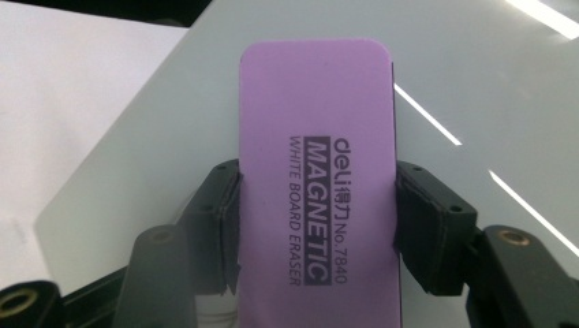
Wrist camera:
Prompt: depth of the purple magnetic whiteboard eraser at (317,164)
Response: Approximately 3.2 inches.

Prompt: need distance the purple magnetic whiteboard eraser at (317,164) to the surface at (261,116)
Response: ~0.8 inches

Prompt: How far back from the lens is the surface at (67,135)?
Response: About 10.7 inches.

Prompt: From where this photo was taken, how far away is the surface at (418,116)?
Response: Somewhere near 5.2 inches.

